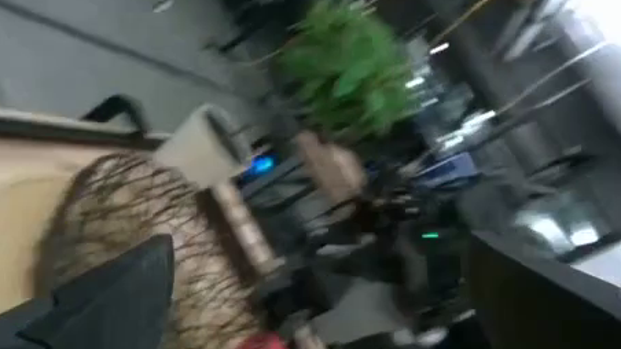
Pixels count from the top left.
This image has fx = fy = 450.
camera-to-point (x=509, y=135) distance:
4.56 m.
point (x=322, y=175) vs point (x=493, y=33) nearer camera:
Point (x=322, y=175).
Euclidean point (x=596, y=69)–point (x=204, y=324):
4.74 m.
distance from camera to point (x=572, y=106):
4.41 m.
